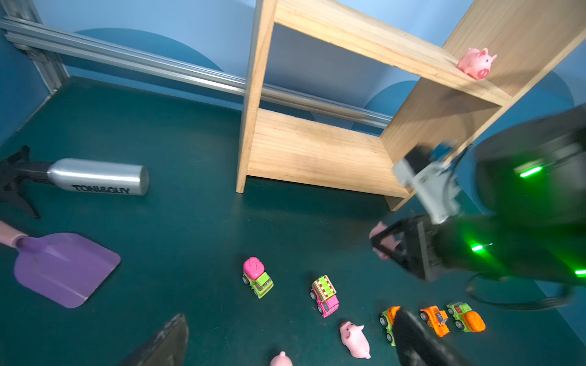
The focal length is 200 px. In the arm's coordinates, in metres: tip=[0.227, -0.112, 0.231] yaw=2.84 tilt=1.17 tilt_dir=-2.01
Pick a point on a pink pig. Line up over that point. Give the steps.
Pink pig: pixel (475, 64)
Spot straight below the gripper: (231, 362)
Gap right in the picture ≈ 0.260 m
Gap up in the picture ≈ 0.307 m
Picture right, in the arm's axes = (cos(yaw), sin(yaw)) = (cos(2.84), sin(2.84)) = (-0.955, 0.297)
Picture up, in the arm's axes = (-sin(yaw), cos(yaw)) = (-0.297, -0.955)
Move = gap right * picture right + gap up * picture up = 0.260 * (-0.955, 0.297) + 0.307 * (-0.297, -0.955) = (-0.339, -0.216) m
Goal = tip + move = (0.227, -0.112) + (-0.339, -0.216) = (-0.112, -0.328) m
Length of the move = sqrt((-0.339)^2 + (-0.216)^2) = 0.402 m
Lined up before the move (within 0.02 m)? 0.402 >= 0.02, so no
